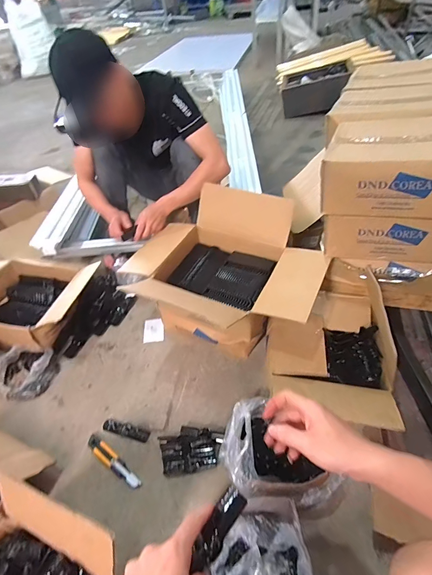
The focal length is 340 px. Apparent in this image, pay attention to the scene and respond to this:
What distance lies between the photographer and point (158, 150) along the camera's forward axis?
1.169 meters

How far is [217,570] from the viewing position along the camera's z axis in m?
0.600

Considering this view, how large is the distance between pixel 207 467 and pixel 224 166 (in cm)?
86.2

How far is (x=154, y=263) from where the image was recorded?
3.293 ft

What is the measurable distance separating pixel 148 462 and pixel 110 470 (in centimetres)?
9.0

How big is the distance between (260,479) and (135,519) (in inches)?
11.85

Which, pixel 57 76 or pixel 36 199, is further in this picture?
pixel 36 199

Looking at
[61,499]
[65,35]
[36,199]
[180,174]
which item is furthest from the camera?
[36,199]

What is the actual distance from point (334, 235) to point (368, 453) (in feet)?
1.926

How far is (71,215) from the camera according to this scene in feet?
4.328

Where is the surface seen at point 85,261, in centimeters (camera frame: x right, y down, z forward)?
(-54.1, -10.6, 139.7)

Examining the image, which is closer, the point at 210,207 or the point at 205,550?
the point at 205,550

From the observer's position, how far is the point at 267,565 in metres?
0.668

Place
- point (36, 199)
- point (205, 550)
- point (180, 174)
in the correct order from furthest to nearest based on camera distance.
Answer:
1. point (36, 199)
2. point (180, 174)
3. point (205, 550)

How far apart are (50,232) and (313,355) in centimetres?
105.5

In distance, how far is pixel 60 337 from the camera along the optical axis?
1108mm

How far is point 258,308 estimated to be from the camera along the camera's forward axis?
845mm

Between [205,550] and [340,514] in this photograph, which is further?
[340,514]

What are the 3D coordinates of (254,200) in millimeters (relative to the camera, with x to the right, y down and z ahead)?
(113, -255, 990)

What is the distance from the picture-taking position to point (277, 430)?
1.507 ft

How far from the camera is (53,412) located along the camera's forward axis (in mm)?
967

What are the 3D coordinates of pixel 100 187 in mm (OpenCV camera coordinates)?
(-419, -364, 1224)

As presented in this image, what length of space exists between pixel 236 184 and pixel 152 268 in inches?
24.66
